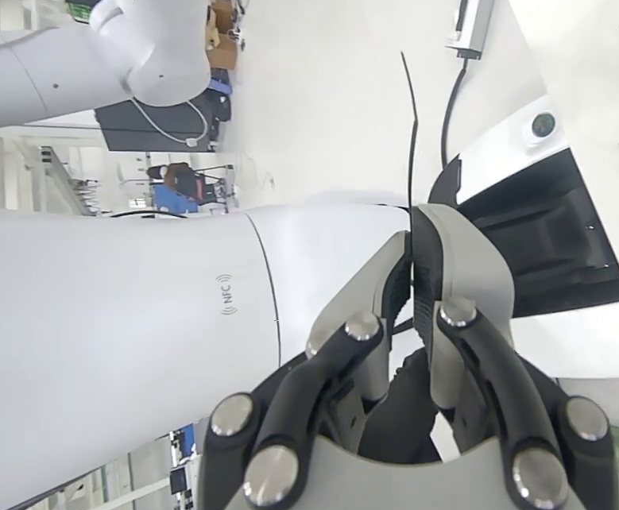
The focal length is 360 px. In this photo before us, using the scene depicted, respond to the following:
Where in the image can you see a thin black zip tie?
[412, 152]

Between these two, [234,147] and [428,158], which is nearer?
[428,158]

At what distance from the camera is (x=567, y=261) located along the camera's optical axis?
2.087 ft

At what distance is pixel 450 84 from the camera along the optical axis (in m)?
1.27

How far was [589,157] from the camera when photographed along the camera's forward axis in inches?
10.45

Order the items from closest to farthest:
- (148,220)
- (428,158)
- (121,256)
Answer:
(121,256)
(148,220)
(428,158)

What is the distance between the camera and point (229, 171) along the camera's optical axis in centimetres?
528.9

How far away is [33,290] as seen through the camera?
33.3 cm

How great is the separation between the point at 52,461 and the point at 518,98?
125.3 cm

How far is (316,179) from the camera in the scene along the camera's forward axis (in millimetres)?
2665

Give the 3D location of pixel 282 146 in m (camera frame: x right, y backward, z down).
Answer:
(-0.204, -3.281, -0.981)

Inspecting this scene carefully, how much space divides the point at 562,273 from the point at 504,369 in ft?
2.49

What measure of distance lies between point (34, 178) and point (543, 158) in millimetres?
6601

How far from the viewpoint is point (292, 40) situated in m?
2.78

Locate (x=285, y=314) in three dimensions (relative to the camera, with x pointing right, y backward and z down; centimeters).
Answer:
(-1.7, -37.5, 5.7)

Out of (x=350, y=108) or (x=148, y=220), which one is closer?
(x=148, y=220)

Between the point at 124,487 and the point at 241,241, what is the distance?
226.44 inches

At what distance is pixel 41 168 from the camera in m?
5.85
